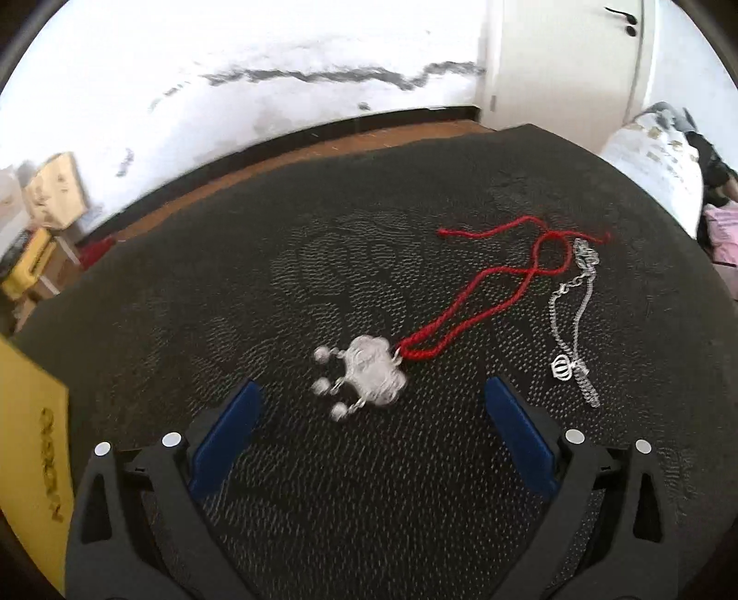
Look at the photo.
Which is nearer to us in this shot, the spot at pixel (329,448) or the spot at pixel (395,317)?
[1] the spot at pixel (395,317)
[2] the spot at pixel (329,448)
[2] the spot at pixel (329,448)
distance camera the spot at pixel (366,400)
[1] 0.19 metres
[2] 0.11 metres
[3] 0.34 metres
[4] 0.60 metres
[2] 0.11 metres
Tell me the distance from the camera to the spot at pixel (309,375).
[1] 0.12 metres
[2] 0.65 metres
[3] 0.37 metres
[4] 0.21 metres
[1] 0.12 metres
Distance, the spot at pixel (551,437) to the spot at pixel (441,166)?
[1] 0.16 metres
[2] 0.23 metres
[2] 0.23 metres
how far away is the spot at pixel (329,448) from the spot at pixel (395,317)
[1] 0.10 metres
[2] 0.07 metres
[2] 0.07 metres
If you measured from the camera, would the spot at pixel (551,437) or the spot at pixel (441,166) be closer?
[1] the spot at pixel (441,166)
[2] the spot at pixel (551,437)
[2] the spot at pixel (551,437)
